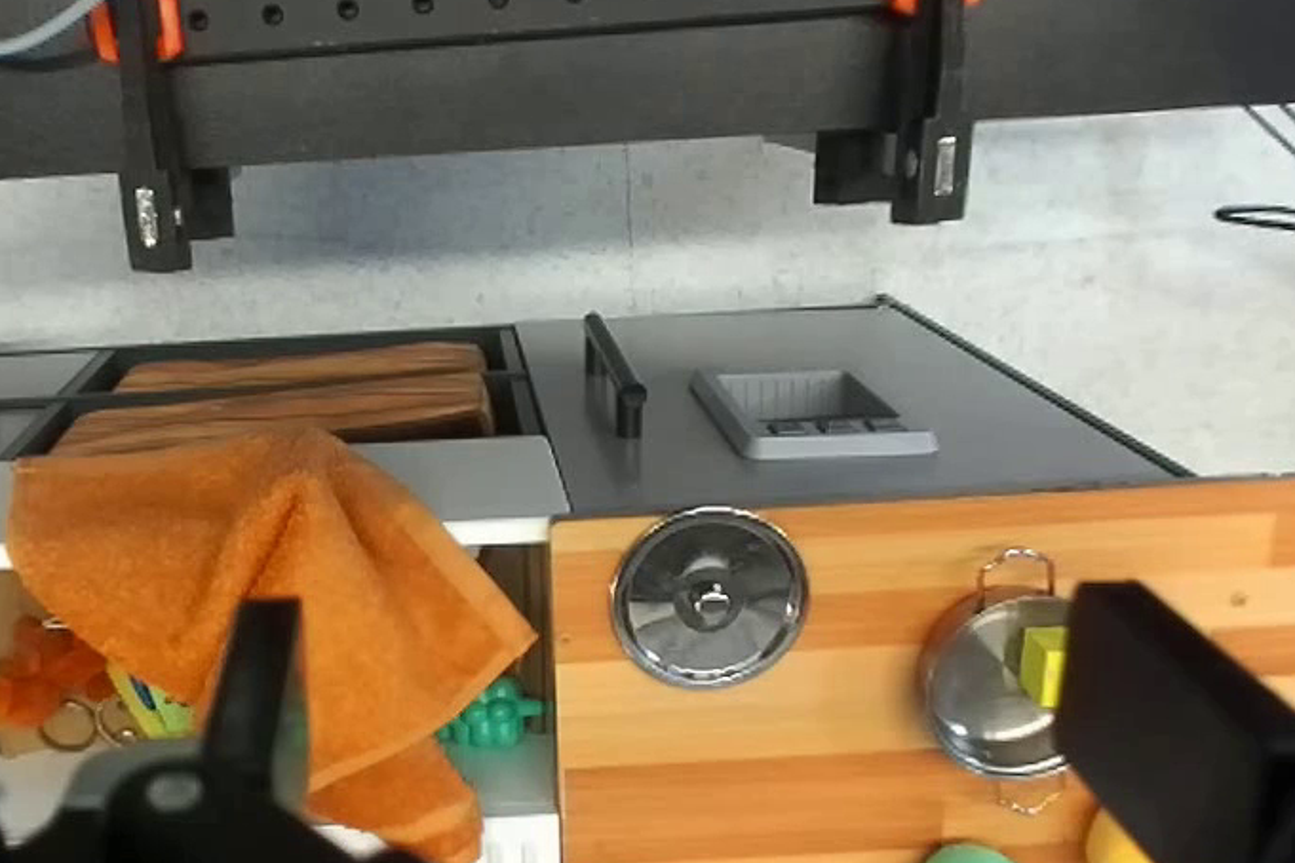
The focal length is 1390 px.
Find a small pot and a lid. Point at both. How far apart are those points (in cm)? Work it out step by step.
Small pot: pixel (989, 725), depth: about 75.3 cm
Lid: pixel (710, 582), depth: about 72.6 cm
Gap in the image plane: about 17.4 cm
Depth gap = 75.3 - 72.6 = 2.7 cm
Distance = sqrt(gap in the image plane^2 + depth gap^2) = sqrt(17.4^2 + 2.7^2) = 17.6 cm
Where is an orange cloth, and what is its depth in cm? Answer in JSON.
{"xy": [160, 535], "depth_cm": 70.4}
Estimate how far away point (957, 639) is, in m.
0.736
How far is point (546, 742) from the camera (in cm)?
78.2
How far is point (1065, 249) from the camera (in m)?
1.355
